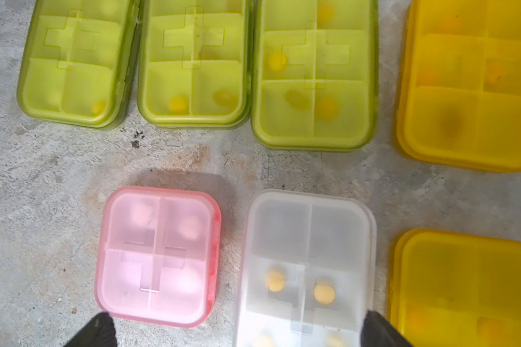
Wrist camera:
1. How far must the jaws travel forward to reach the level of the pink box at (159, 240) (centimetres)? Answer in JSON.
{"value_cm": 7.1}
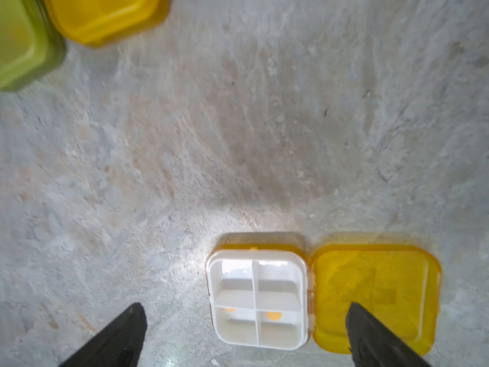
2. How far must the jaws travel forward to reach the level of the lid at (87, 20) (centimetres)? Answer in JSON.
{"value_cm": 8.8}
